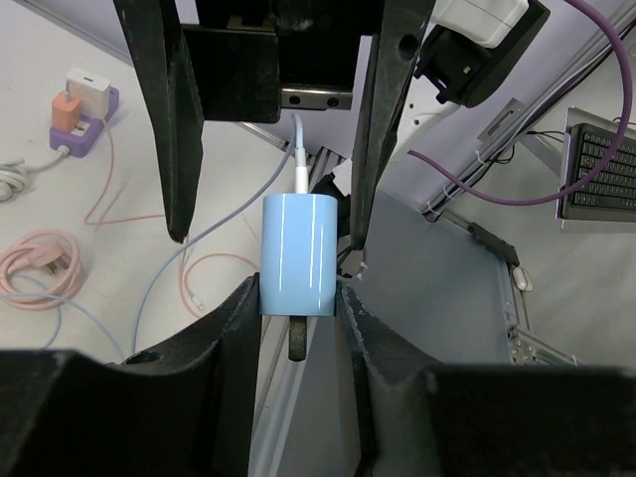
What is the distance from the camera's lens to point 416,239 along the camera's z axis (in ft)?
2.840

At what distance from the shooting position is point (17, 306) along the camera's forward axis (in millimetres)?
437

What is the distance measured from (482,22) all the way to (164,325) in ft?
1.623

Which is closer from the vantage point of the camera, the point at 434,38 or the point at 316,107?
the point at 316,107

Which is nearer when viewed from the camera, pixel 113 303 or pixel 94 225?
pixel 113 303

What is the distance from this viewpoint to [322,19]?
16.1 centimetres

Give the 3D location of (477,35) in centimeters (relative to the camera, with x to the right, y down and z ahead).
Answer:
(15.6, -20.0, 37.5)

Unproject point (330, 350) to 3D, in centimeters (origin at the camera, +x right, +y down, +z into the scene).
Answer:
(2.1, 16.7, 59.6)

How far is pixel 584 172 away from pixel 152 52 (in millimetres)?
655

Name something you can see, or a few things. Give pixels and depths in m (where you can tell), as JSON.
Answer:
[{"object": "plug", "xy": [298, 171], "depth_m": 0.155}, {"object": "light blue charger", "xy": [297, 253], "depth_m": 0.130}, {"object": "coiled pink cable", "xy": [39, 255]}, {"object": "purple dock", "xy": [91, 123], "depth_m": 0.604}]

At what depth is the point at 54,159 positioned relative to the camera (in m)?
0.566

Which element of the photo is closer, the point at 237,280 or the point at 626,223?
the point at 237,280

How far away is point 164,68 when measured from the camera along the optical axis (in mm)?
140

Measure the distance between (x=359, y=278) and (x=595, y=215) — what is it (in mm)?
408

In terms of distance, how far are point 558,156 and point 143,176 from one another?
30.47 inches

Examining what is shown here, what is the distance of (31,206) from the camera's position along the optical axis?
0.514 metres

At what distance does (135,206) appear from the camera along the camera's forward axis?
0.589m

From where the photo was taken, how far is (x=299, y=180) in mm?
153
